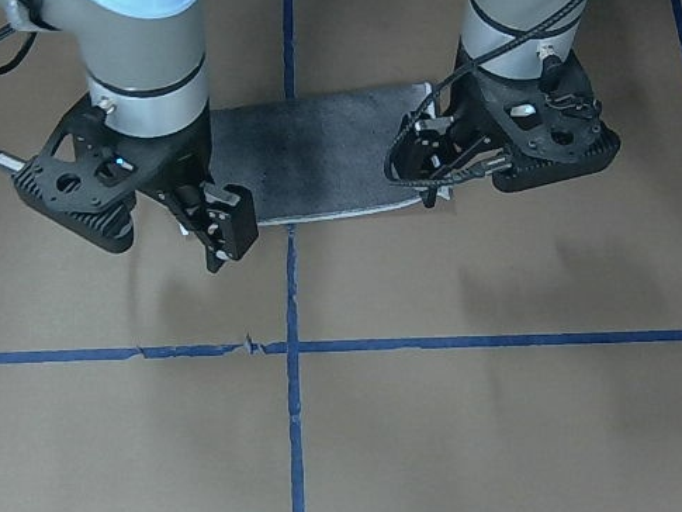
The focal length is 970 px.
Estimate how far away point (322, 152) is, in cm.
90.3
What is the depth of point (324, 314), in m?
0.84
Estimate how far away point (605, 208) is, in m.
0.90
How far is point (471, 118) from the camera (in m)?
0.69
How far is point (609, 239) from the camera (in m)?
0.88
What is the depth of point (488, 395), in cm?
81.9
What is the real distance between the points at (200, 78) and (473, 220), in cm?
35.8
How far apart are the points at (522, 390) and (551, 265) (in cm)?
12.3
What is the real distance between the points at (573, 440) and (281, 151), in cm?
36.4
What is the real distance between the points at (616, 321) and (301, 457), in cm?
29.8
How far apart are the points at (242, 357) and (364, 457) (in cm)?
13.3
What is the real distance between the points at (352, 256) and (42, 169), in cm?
33.2
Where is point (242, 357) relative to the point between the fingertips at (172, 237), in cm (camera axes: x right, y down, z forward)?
5.1, 10.3, 4.5
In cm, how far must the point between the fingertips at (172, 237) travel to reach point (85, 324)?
12.5
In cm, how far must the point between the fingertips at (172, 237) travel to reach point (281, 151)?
16.2
